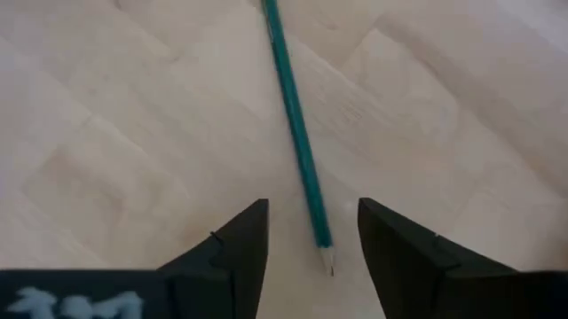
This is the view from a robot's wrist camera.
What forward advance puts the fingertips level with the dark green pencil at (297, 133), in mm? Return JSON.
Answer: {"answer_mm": 40}
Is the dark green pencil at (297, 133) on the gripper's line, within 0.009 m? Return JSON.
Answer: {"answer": false}
